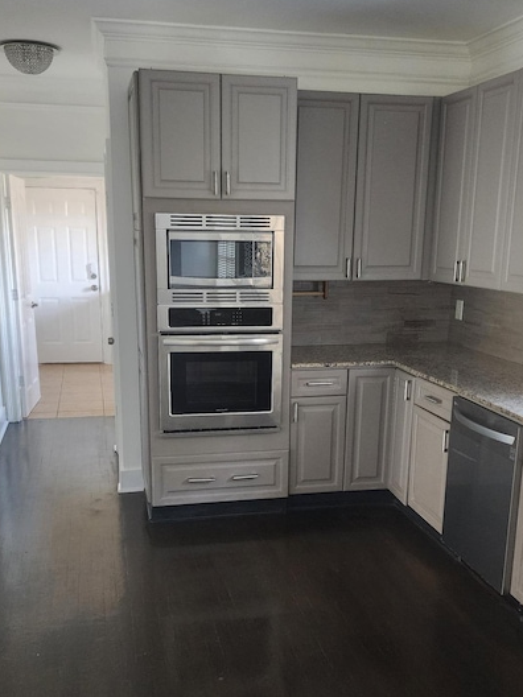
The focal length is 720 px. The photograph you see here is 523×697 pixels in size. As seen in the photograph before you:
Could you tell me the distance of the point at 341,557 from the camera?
11.9ft

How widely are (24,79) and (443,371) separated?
389 cm

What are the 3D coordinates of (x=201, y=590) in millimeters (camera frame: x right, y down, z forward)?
(-281, 1131, 3261)

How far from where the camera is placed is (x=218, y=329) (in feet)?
12.7

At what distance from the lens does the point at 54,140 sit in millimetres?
5753

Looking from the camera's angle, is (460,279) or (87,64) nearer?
(460,279)

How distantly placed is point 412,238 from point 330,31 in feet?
4.10

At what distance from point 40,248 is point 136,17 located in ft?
16.6

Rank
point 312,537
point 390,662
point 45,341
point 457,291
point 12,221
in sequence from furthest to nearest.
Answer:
point 45,341 → point 12,221 → point 457,291 → point 312,537 → point 390,662

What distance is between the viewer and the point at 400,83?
458 cm

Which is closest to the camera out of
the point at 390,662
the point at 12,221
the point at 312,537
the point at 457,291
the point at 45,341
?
the point at 390,662

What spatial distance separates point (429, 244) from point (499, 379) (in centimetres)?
110

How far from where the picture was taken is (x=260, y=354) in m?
3.96

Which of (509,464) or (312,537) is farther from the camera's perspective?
(312,537)

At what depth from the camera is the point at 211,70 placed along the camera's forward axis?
4295 millimetres

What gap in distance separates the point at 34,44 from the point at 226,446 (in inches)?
106

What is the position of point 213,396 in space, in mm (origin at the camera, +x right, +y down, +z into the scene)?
(-266, 271, 3952)

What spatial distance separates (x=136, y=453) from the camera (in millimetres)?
4515

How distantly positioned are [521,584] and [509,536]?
0.20m

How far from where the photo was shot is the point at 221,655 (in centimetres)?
273

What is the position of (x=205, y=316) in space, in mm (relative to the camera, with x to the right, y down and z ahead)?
(-299, -166, 3860)

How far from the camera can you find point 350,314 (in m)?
4.63

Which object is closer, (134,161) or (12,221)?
(134,161)
